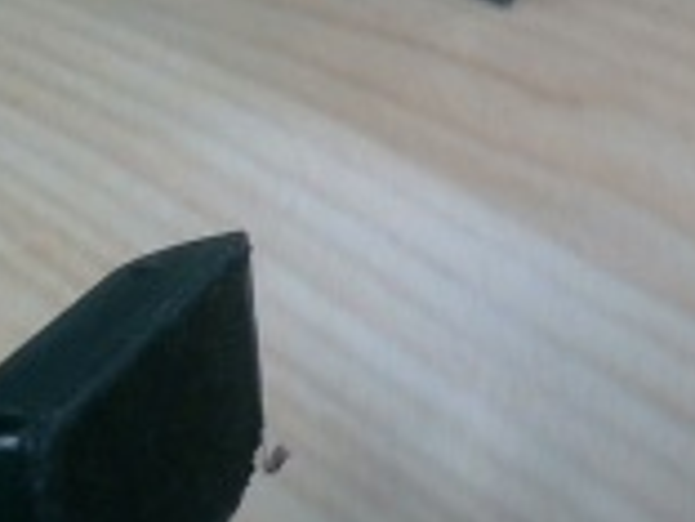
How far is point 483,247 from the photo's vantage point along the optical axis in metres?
0.155

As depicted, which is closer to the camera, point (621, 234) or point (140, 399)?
point (140, 399)

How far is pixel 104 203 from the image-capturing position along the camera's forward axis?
176 mm

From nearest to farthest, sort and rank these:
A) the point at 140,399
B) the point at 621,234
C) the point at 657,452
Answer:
the point at 140,399 < the point at 657,452 < the point at 621,234

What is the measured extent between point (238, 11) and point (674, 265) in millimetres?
105

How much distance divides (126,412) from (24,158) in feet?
0.405

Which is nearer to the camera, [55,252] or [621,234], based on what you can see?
[621,234]

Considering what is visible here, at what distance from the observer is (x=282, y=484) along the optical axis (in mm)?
137

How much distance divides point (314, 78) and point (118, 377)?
0.401 ft

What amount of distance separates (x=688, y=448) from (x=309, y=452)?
0.052 metres

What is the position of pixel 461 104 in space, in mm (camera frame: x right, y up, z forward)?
(21, 28, 175)

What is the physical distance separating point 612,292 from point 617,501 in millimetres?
34

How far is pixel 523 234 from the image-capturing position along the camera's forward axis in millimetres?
154

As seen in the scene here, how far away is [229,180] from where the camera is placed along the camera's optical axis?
0.174 metres

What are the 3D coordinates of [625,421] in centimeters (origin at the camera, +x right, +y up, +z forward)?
(3.9, -2.3, 13.1)

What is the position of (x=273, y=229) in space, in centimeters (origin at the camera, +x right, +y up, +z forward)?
(-1.1, 0.5, 16.5)

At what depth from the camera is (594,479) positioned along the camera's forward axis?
127mm

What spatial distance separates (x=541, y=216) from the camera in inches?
6.14

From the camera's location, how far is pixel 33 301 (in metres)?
0.166

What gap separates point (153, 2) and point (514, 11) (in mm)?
74

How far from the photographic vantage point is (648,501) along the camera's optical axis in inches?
4.87

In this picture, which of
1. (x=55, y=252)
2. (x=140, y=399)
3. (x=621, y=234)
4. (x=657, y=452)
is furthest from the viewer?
(x=55, y=252)

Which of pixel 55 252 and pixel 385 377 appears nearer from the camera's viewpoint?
pixel 385 377
